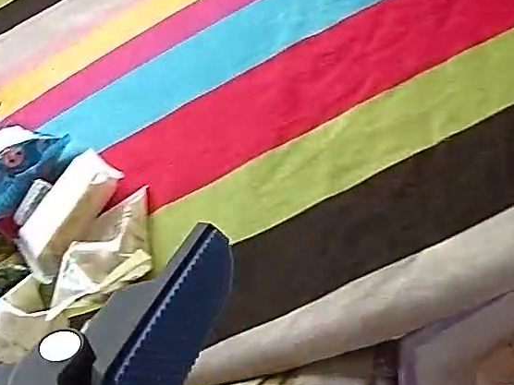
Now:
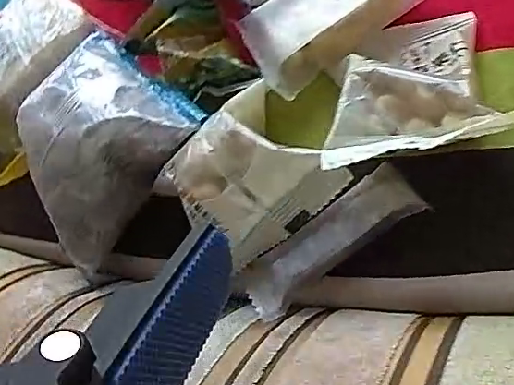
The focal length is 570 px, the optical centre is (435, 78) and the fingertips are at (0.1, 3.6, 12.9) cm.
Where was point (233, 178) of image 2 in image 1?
[11, 339]
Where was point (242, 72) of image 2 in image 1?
[22, 272]
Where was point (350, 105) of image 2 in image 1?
[66, 276]
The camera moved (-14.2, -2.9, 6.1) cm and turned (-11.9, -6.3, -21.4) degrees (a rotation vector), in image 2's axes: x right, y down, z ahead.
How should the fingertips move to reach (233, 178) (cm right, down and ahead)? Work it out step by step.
Match in image 1: (11, 339)
Lens distortion: too large to triangulate
Estimated depth ≈ 17.4 cm
Right of the camera ≈ -6.5 cm
Down from the camera ≈ 3.2 cm
Offset = (right, down, depth) - fingertips = (-6.5, 3.2, 17.4) - (0.1, 3.6, 12.9) = (-6.6, -0.4, 4.5) cm
Between the fingers? no
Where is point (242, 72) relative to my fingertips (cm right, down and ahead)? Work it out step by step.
Match in image 1: (22, 272)
Lens distortion: too large to triangulate
Estimated depth ≈ 21.9 cm
Right of the camera ≈ -7.7 cm
Down from the camera ≈ -0.2 cm
Offset = (right, down, depth) - fingertips = (-7.7, -0.2, 21.9) - (0.1, 3.6, 12.9) = (-7.8, -3.8, 9.0) cm
Between the fingers? no
